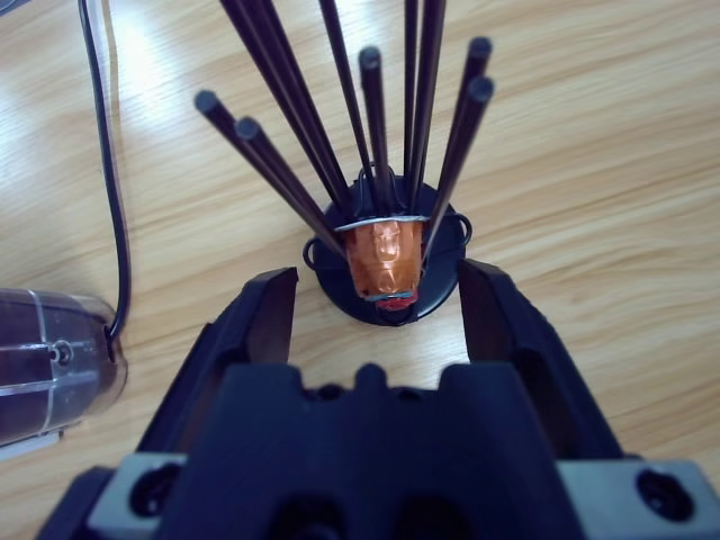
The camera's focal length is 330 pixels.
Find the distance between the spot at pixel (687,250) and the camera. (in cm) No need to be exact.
Depth: 23 cm.

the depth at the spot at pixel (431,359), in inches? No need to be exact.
It's roughly 9 in from the lens.

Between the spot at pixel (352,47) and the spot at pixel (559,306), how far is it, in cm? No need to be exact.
Straight line: 26 cm.

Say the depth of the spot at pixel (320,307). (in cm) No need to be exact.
The camera is 25 cm from the spot at pixel (320,307).

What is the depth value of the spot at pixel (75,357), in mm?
Somewhere near 217 mm.

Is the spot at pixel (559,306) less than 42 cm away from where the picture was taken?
yes

